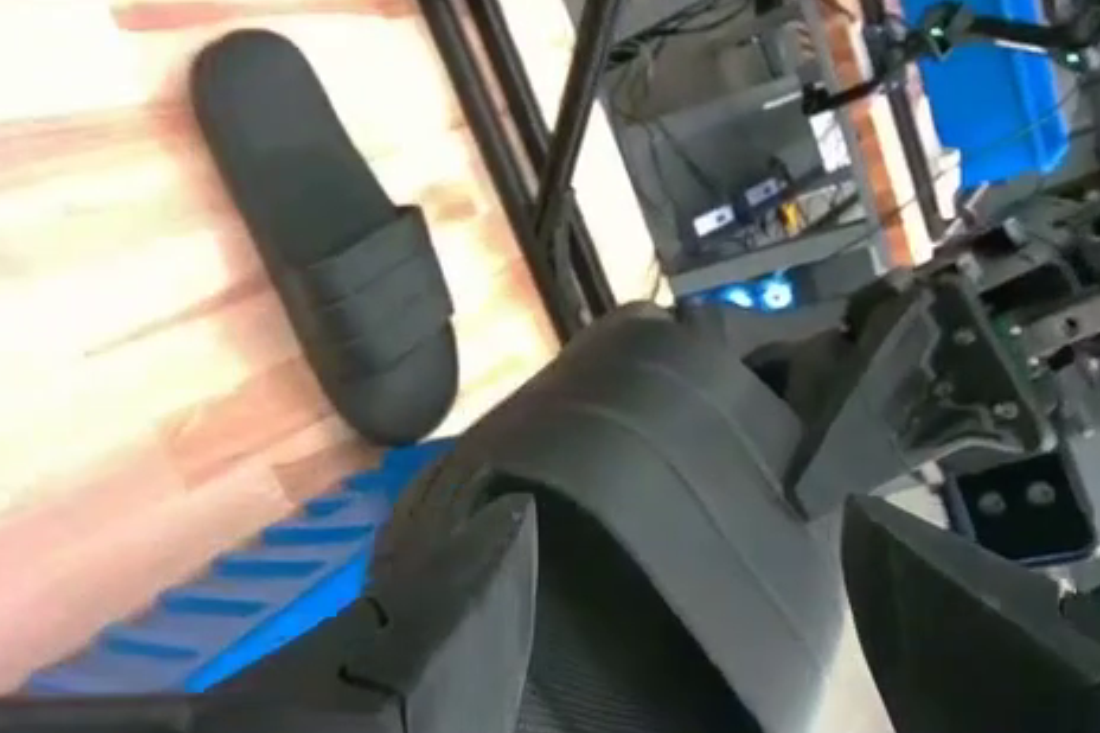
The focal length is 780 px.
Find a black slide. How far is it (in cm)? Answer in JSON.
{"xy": [342, 243], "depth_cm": 46.6}
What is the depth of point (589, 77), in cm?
56.6
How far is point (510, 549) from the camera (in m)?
0.09
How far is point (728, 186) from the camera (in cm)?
210.4
